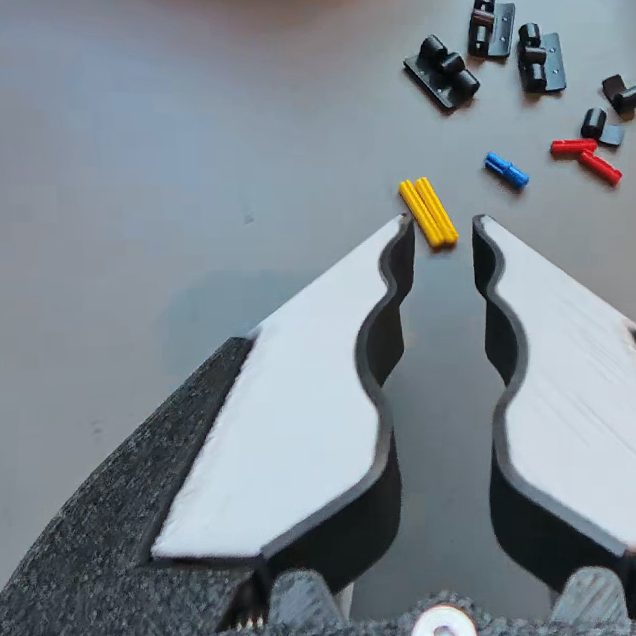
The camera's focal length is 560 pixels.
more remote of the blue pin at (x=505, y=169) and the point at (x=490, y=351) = the blue pin at (x=505, y=169)
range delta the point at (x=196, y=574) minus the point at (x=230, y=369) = -1.0 inches
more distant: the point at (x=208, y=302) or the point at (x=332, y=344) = the point at (x=208, y=302)
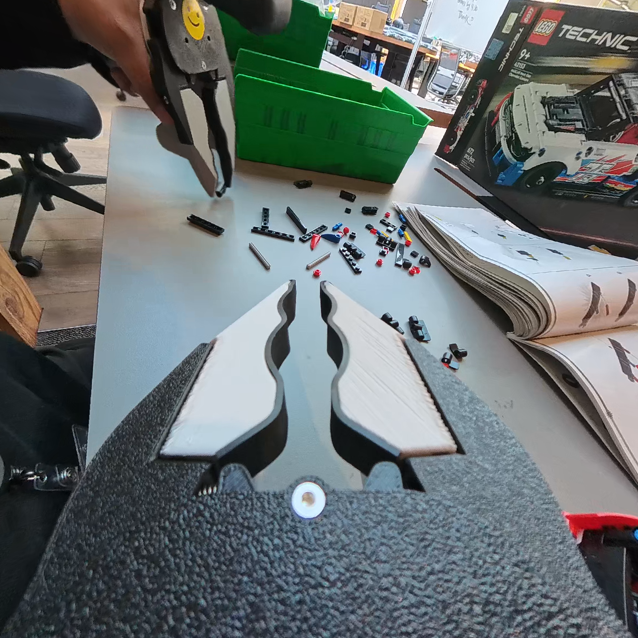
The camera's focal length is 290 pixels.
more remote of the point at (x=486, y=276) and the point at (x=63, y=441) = the point at (x=486, y=276)
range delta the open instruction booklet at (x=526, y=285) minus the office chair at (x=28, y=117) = -18.6 inches
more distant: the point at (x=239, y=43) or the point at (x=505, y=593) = the point at (x=239, y=43)
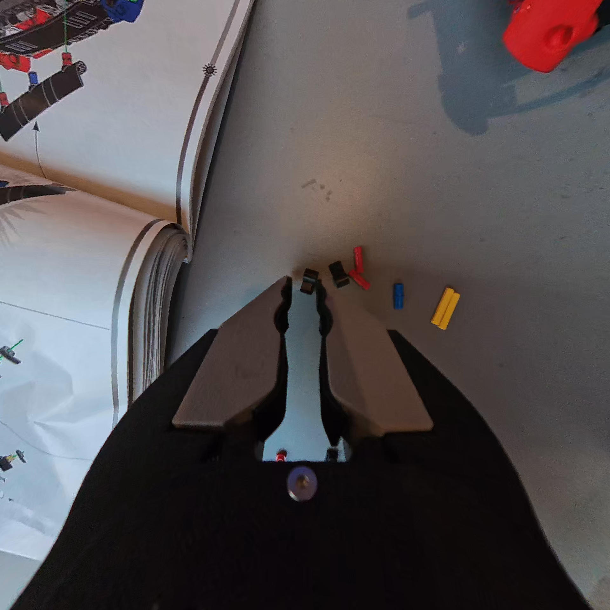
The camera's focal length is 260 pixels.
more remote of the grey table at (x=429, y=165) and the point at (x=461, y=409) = the grey table at (x=429, y=165)
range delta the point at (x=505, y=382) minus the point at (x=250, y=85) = 1.3 inches
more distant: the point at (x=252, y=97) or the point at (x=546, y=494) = the point at (x=546, y=494)
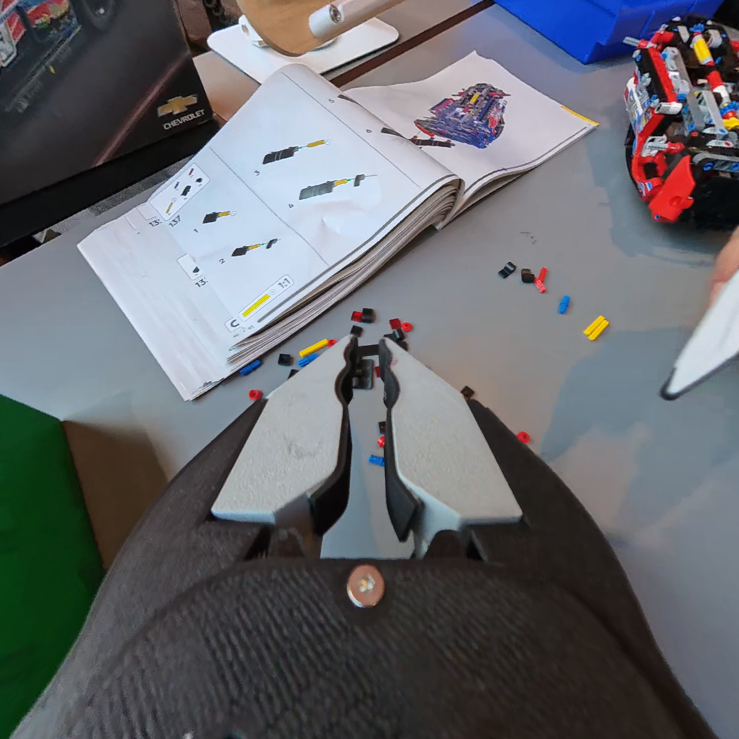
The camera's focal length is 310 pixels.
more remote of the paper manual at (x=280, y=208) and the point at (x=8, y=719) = the paper manual at (x=280, y=208)
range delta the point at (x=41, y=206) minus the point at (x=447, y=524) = 8.8 inches
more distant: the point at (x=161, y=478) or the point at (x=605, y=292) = the point at (x=605, y=292)
